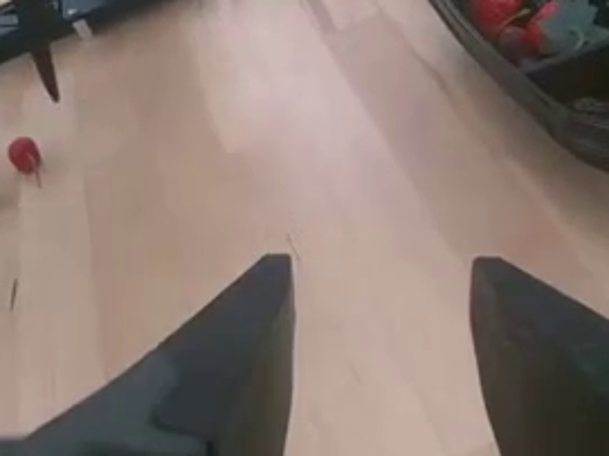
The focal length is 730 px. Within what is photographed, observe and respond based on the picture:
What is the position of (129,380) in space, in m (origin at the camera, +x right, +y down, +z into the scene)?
(-0.016, 0.014, 0.070)

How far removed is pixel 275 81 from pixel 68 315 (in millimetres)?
208

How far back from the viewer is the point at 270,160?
0.451 metres

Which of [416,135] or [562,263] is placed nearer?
[562,263]

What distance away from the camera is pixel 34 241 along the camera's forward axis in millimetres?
465

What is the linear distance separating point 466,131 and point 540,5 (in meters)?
0.096

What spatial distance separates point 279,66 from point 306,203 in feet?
0.473

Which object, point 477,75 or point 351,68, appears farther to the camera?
point 351,68

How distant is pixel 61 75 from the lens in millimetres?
603

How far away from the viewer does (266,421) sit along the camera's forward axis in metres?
0.082

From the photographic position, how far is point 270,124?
473 millimetres

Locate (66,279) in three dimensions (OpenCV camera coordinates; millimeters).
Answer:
(-139, 30, 434)

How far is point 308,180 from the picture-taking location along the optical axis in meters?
0.428

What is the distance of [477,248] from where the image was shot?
35.9cm

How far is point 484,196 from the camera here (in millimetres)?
379

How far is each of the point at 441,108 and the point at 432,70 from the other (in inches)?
1.56

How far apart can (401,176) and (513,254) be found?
8.6 cm

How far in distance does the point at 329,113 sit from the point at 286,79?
0.056 meters

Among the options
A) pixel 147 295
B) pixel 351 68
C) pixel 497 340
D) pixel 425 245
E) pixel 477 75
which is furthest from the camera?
pixel 351 68

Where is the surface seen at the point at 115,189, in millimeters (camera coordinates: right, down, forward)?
(-122, -25, 477)

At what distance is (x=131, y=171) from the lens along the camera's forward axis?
1.590 feet

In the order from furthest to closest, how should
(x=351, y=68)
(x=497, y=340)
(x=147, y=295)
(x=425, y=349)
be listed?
1. (x=351, y=68)
2. (x=147, y=295)
3. (x=425, y=349)
4. (x=497, y=340)

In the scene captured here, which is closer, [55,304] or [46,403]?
[46,403]
